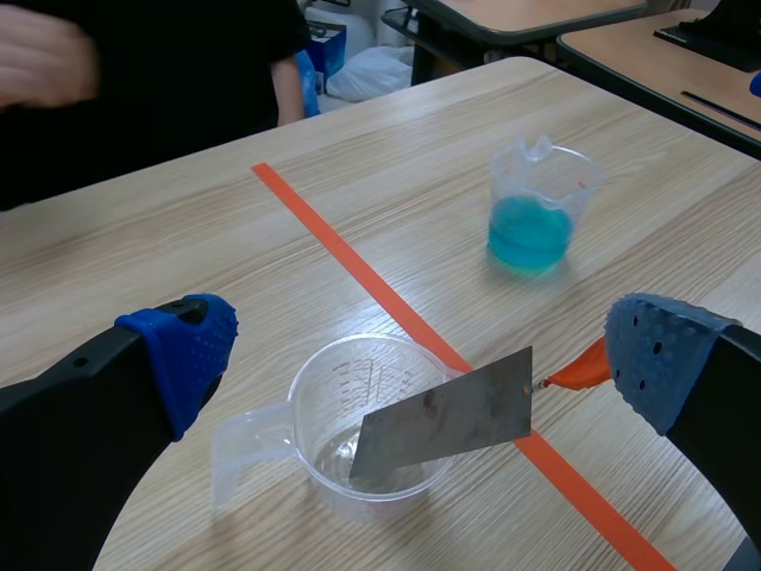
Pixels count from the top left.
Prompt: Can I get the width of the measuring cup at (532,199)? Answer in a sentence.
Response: The measuring cup at (532,199) has a width of 3.2in.

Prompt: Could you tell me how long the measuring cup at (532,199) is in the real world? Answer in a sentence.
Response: The actual length of the measuring cup at (532,199) is close to 4.6in.

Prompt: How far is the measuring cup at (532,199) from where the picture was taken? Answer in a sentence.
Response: The distance from the camera to the measuring cup at (532,199) is 15.1in.

